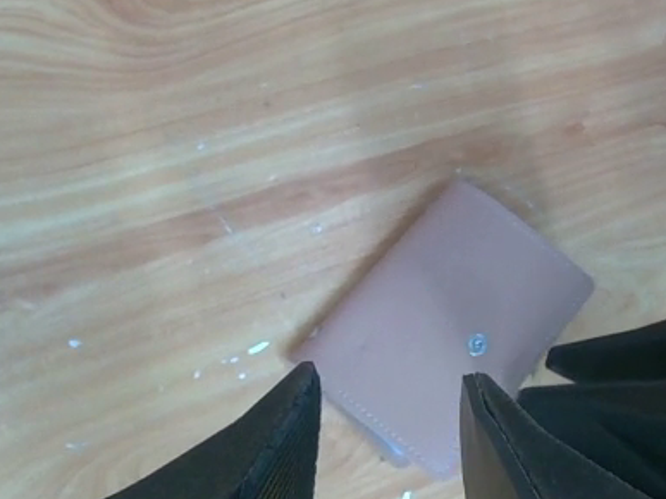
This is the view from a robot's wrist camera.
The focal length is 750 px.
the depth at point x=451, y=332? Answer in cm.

30.5 cm.

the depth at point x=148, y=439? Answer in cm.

29.8 cm.

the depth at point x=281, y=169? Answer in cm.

30.7 cm.

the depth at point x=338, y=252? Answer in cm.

31.5 cm.

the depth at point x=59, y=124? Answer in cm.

28.3 cm.

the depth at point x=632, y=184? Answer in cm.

35.4 cm.

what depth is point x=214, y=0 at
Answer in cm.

29.5 cm.

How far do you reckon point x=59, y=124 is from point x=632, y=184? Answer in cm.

25.6 cm.

